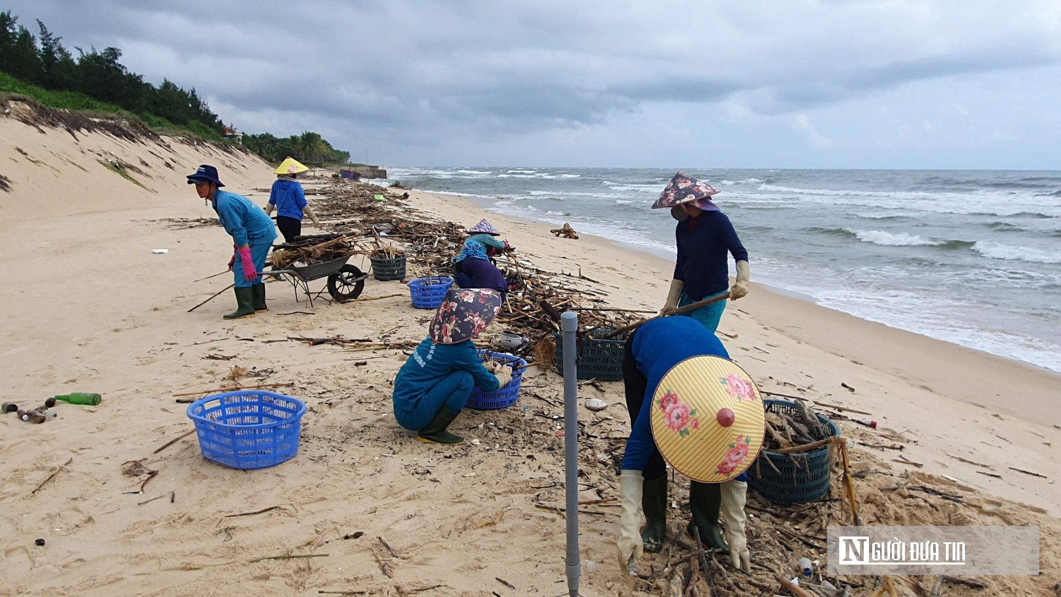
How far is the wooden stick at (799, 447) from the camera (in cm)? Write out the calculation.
Edge pixels: (771, 451), (837, 437)
Physical size ~ 37.4 cm
Apparent size = sqrt((837 - 771)**2 + (451 - 437)**2) = 67 px
Focal length ~ 590 px
Depth = focal length * physical size / apparent size = 590 * 37.4 / 67 = 329.3 cm
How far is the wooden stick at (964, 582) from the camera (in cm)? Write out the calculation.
Edge pixels: (941, 577), (988, 586)
Physical size ~ 24.0 cm
Apparent size = sqrt((988 - 941)**2 + (586 - 577)**2) = 48 px
Depth = focal length * physical size / apparent size = 590 * 24.0 / 48 = 295.0 cm
